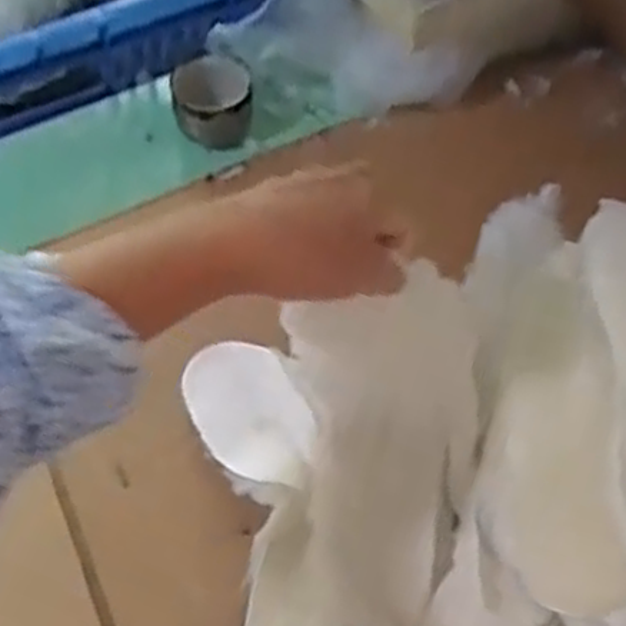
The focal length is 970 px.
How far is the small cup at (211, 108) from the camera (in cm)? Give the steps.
Edge pixels: (211, 54), (211, 149)
Real size ≈ 7.6 cm
Apparent size = 149 - 54 = 95 px
Distance = focal length * real size / apparent size = 970 * 7.6 / 95 = 77.6 cm
